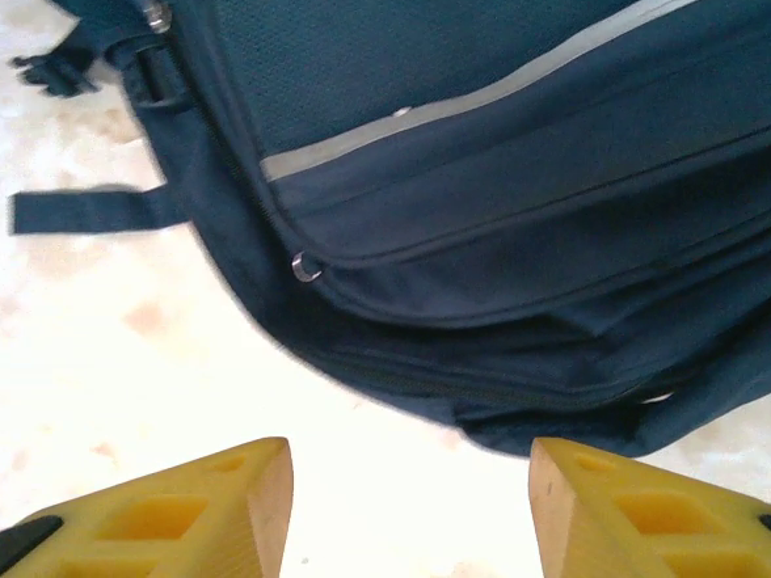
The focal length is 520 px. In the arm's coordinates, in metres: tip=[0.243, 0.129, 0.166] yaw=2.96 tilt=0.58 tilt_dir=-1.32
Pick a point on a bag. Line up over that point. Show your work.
Bag: pixel (509, 185)
Spot straight below the gripper: (477, 388)
Gap right in the image ~ 0.012 m
Gap up in the image ~ 0.070 m
Image right, in the arm's axes = (cos(yaw), sin(yaw)) = (cos(2.96), sin(2.96)) = (-0.984, 0.181)
Image up, in the arm's axes = (-sin(yaw), cos(yaw)) = (-0.181, -0.984)
Move = gap right * image right + gap up * image up = 0.012 * (-0.984, 0.181) + 0.070 * (-0.181, -0.984) = (-0.024, -0.067) m
New position = tip + move = (0.243, 0.129) + (-0.024, -0.067) = (0.219, 0.062) m
Distance to move = sqrt((-0.024)**2 + (-0.067)**2) = 0.071 m
Lined up before the move (within 0.02 m)? 0.071 >= 0.02, so no
